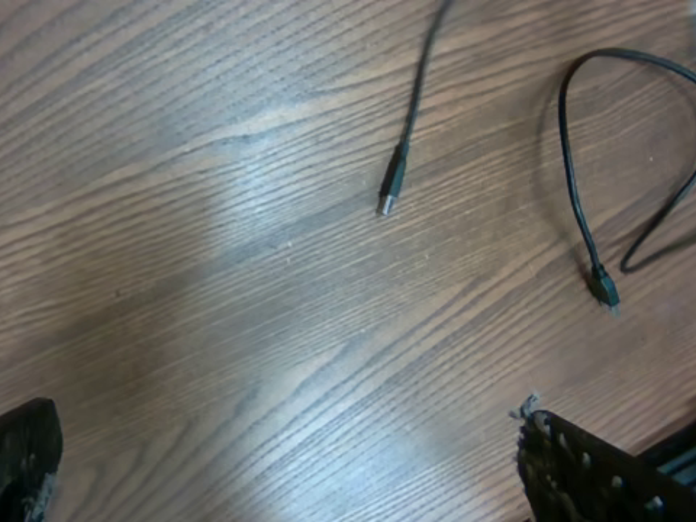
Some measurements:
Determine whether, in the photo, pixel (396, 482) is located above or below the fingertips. Below.
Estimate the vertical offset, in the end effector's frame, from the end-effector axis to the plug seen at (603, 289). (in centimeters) Down: 10.3 cm.
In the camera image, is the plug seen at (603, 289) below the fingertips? No.
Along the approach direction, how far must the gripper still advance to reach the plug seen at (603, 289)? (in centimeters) 23.9 cm.
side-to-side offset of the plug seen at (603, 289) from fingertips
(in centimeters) Right: 23.3 cm.
